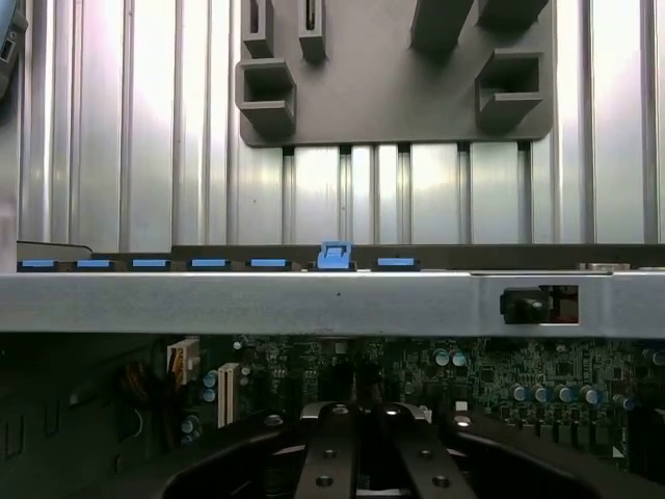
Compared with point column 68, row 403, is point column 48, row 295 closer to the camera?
Yes
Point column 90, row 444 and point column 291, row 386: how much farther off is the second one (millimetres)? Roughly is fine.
70
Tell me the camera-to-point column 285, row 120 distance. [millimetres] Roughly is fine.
267
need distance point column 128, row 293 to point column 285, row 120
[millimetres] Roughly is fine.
184
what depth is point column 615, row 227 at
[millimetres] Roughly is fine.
265
